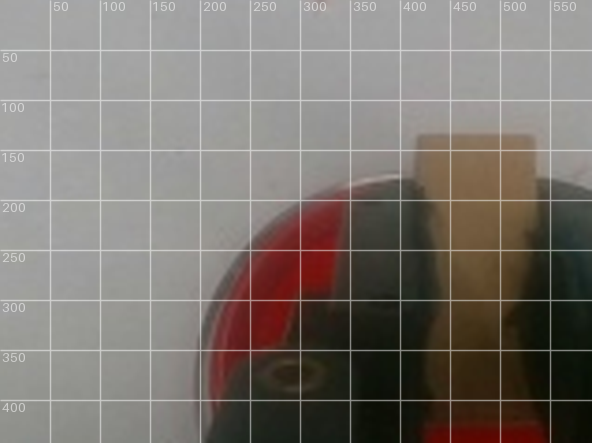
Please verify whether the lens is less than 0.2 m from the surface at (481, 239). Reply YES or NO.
YES

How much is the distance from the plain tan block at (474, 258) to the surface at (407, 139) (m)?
0.082

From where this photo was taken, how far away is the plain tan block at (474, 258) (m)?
0.101

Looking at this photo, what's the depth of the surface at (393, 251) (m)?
0.090

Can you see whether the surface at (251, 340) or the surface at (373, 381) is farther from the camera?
surface at (251, 340)

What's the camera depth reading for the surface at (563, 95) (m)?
0.185

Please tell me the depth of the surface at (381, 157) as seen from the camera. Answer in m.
0.178

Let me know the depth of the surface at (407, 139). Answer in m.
0.180

